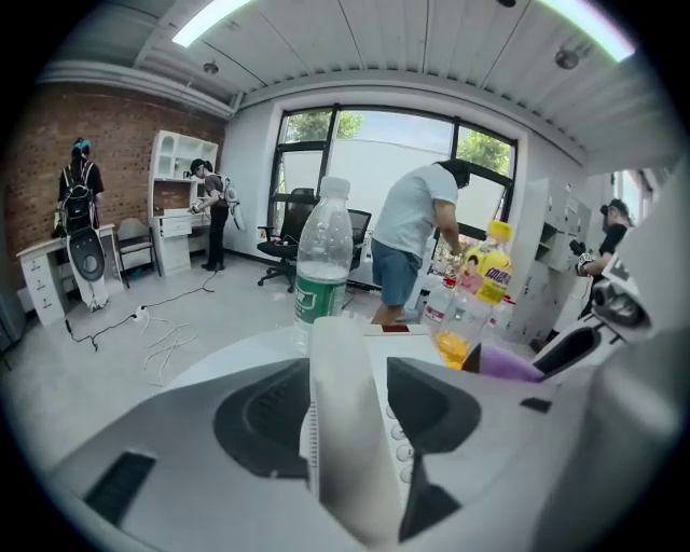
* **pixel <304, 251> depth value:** 0.2 m.
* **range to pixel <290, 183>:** 2.4 m.
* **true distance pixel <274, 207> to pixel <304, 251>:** 3.0 m.
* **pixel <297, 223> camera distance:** 2.0 m.
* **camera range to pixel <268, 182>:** 2.4 m.
